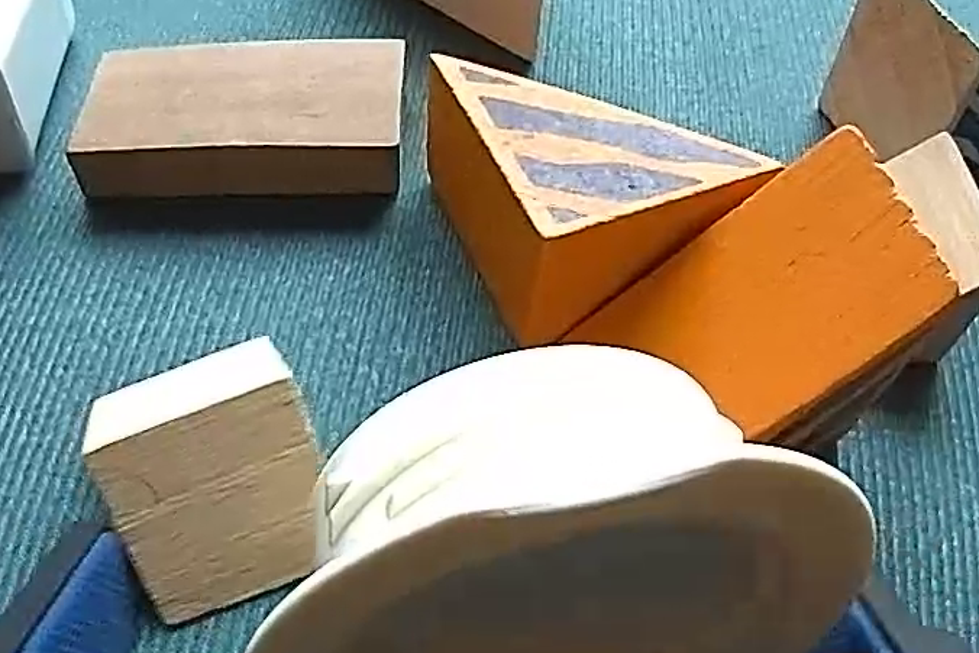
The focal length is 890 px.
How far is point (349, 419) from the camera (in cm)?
13.4
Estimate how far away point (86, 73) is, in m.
0.179
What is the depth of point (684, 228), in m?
0.126
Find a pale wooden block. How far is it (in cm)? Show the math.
Location: (200, 472)
Edge pixels: (168, 371), (258, 596)
Span in the image = √((258 − 168)² + (596 − 371)²) = 242 px
Real span ≈ 3.3 cm
Distance = focal length × real span / span in the image = 890 × 3.3 / 242 = 12.1 cm
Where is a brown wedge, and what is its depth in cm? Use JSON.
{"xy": [905, 60], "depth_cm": 14.6}
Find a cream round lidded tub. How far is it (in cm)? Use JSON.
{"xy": [558, 610], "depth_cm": 7.6}
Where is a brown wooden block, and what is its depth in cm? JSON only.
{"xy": [236, 118], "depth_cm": 15.1}
